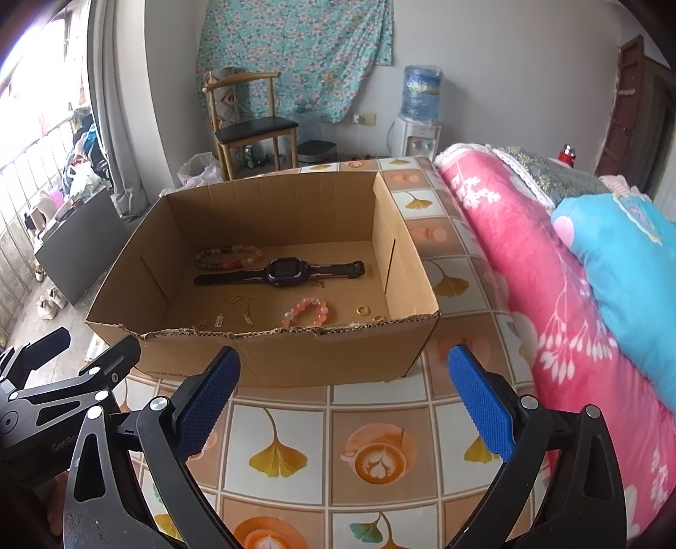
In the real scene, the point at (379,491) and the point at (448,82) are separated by 204.6 centimeters, point to point.
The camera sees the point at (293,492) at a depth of 16.1 centimeters.
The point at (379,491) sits 16.4 centimeters from the camera.
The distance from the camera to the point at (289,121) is 112.8 centimeters.
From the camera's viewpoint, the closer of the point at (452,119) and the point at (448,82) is the point at (448,82).
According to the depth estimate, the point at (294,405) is 21.9 centimeters from the camera.
